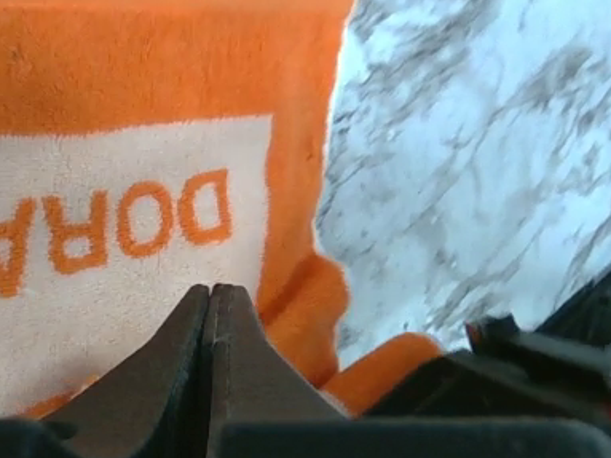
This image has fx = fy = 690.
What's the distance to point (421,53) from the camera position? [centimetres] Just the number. 36.2
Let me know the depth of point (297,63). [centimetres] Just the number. 27.8
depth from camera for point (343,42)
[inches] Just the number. 12.4
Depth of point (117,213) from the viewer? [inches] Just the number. 8.9
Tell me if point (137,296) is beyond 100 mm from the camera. Yes
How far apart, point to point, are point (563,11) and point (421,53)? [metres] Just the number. 0.156
